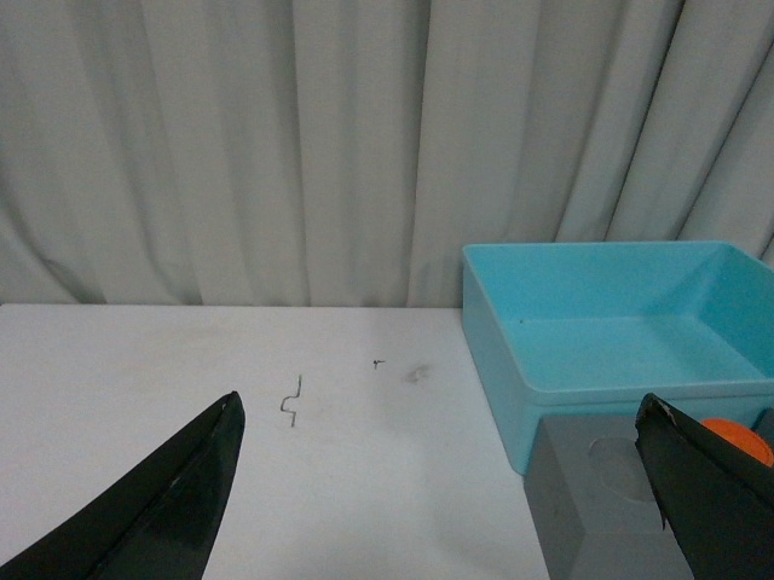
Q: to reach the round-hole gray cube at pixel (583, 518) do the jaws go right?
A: yes
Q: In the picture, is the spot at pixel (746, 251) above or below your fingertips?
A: above
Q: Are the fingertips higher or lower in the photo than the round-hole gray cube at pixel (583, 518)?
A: higher
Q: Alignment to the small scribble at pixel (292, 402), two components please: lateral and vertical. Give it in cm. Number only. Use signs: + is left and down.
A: 10.0, 25.3
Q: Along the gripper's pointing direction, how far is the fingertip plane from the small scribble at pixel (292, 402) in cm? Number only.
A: 27.6
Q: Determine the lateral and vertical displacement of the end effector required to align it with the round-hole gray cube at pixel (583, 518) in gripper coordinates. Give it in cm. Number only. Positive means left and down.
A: -10.4, 17.8
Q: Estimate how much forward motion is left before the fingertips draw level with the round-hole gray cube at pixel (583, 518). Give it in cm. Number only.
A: 9.7
